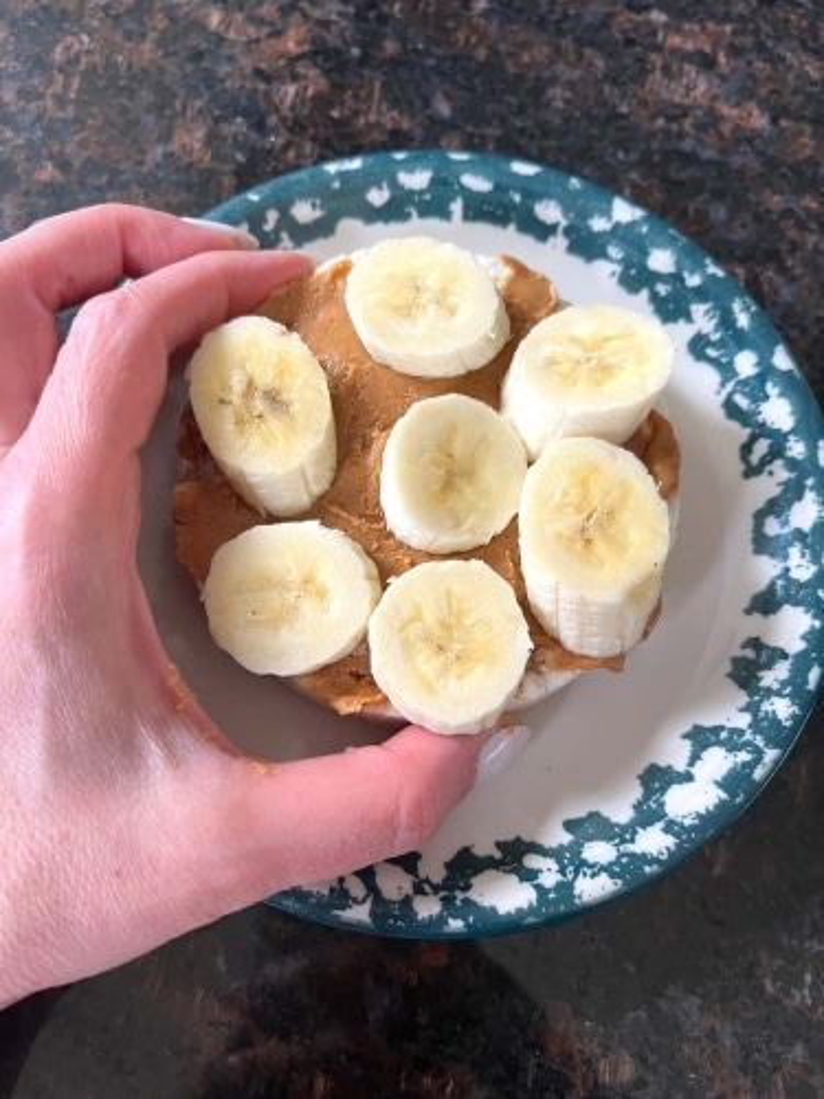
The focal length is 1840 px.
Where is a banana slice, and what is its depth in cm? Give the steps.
Position in the image: (592, 546)
Opposite edges: (583, 438), (603, 656)
Apparent span = √((603 - 583)² + (656 - 438)²) = 219 px
Actual span ≈ 3.9 cm
Depth = focal length · actual span / apparent span = 1840 · 3.9 / 219 = 32.8 cm
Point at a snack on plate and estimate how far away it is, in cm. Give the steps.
Position in the image: (429, 484)
Opposite edges: (174, 493), (675, 480)
Apparent span = √((675 - 174)² + (493 - 480)²) = 501 px
Actual span ≈ 9.2 cm
Depth = focal length · actual span / apparent span = 1840 · 9.2 / 501 = 33.8 cm
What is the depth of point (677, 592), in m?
0.361
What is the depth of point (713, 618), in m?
0.358
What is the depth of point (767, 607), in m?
0.355
